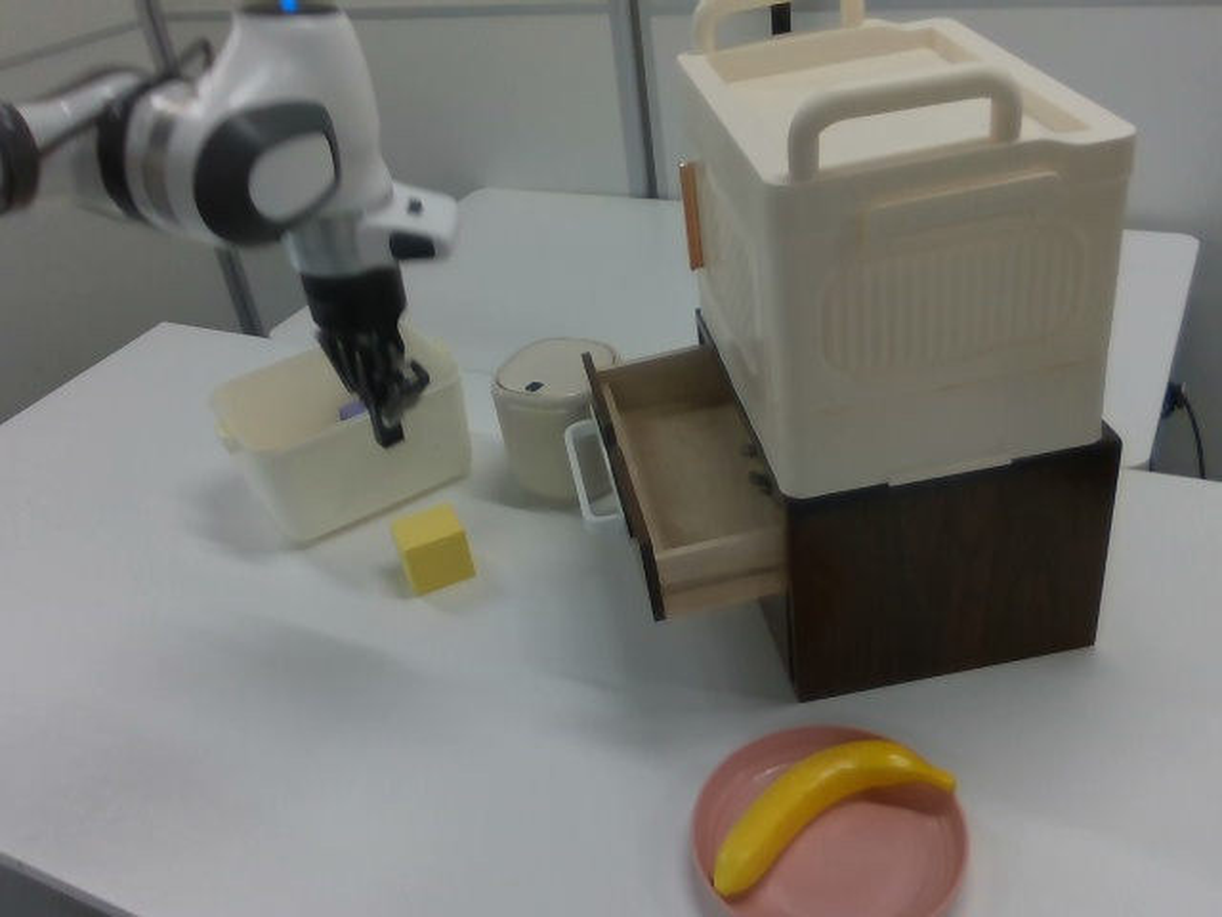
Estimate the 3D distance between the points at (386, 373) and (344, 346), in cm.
4.1
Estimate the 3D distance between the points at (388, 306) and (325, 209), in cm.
9.7
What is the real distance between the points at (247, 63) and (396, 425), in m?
0.326
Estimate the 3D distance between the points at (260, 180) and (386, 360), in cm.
20.5
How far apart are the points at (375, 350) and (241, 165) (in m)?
0.215
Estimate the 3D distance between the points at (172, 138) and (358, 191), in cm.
13.8
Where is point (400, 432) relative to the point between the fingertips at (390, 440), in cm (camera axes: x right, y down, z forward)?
1.1, -0.6, -1.5
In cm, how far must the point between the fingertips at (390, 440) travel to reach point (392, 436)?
2.1
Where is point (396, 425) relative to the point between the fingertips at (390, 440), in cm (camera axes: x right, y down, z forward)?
0.9, -1.2, -2.2
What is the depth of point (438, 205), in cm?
86.1
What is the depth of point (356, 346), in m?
0.922
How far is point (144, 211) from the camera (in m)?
0.753
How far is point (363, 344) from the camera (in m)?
0.910
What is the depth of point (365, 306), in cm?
87.0
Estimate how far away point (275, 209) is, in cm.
74.0
